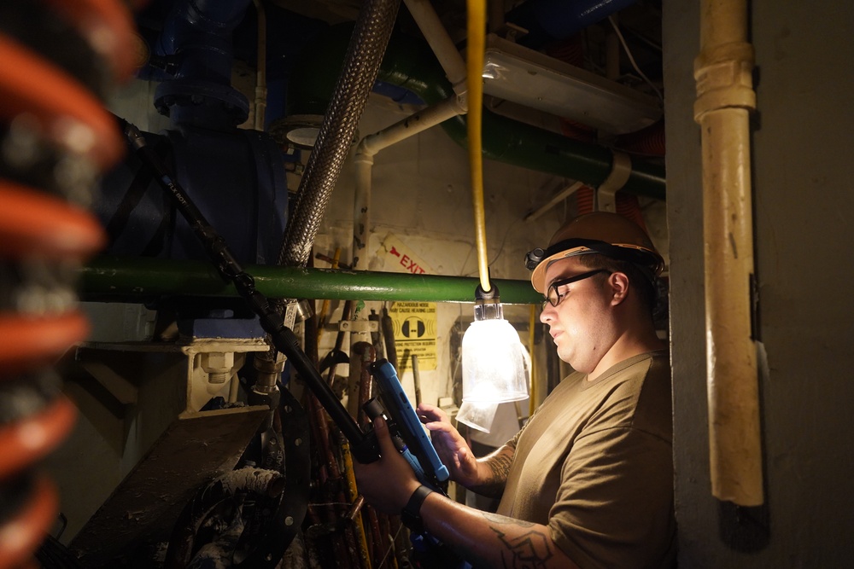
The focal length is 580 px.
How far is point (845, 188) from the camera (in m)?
0.640
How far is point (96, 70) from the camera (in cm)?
39.4
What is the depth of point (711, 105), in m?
0.681
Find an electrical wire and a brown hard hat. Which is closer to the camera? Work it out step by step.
Electrical wire: pixel (633, 59), depth ≈ 178.1 cm
Brown hard hat: pixel (596, 240), depth ≈ 119.8 cm
Compare the depths: 119.8 < 178.1
Closer to the camera: brown hard hat
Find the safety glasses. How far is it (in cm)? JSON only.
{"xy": [557, 284], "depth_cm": 122.5}
